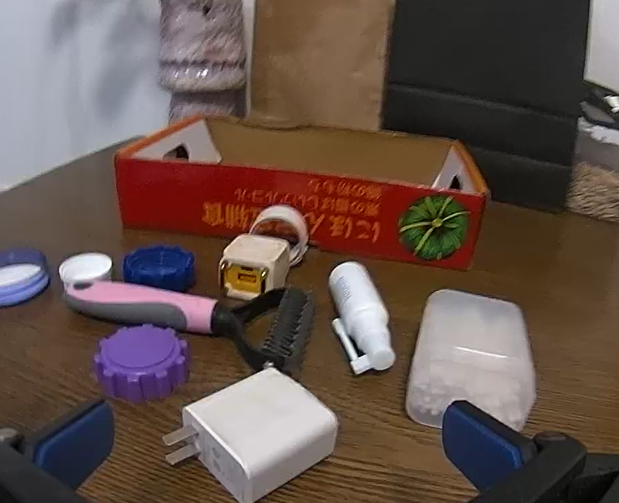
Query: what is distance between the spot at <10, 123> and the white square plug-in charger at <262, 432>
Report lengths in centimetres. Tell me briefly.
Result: Around 105.3 centimetres, point to point.
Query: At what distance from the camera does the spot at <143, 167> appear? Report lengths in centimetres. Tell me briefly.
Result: Estimated at 43.1 centimetres.
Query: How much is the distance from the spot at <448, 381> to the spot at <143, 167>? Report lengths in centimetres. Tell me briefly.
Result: Around 32.2 centimetres.
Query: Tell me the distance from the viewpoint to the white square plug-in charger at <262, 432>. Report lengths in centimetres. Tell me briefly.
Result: It's 20.2 centimetres away.
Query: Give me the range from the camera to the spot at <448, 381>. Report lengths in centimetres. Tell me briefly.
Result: The camera is 24.0 centimetres from the spot at <448, 381>.
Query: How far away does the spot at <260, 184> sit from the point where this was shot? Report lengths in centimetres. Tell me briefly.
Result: Around 41.9 centimetres.
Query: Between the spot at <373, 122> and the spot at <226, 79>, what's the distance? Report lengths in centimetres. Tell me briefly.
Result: Looks like 22.0 centimetres.
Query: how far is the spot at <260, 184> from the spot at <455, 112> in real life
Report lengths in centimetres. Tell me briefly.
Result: They're about 32.5 centimetres apart.
